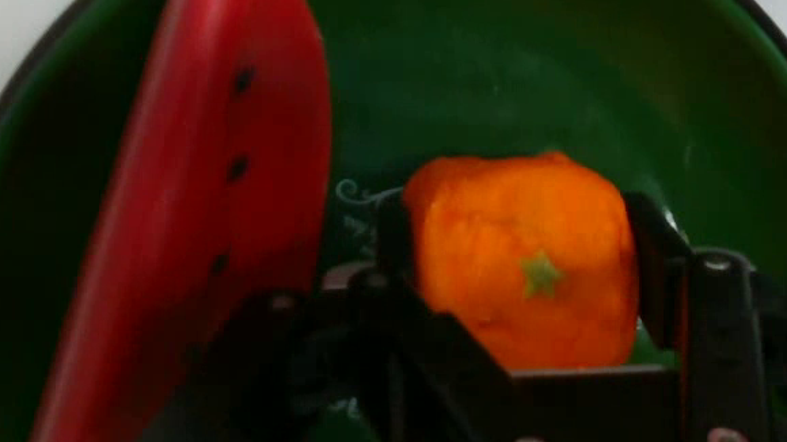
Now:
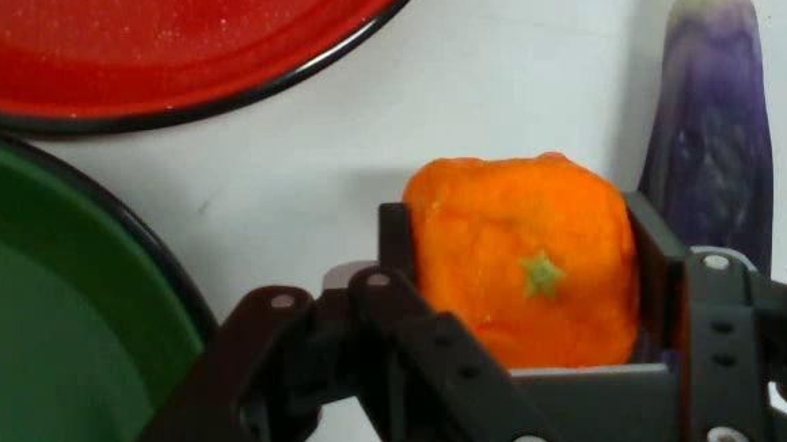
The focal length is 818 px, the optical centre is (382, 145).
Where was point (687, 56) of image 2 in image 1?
out of view
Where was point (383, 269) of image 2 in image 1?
on the gripper
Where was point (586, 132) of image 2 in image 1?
out of view
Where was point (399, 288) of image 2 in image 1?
on the gripper
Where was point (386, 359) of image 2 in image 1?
on the gripper
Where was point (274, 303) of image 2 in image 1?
on the gripper
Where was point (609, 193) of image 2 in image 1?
moved
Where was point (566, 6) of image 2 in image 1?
out of view
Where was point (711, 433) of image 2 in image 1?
on the gripper
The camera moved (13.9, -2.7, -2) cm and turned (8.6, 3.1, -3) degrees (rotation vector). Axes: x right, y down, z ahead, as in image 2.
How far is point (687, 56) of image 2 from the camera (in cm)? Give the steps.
Match in image 1: out of view, so can't triangulate
Estimated depth ≈ 23.9 cm
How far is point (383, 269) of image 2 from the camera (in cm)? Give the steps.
Match in image 1: it moves with the camera, so can't triangulate
Estimated depth ≈ 15.0 cm
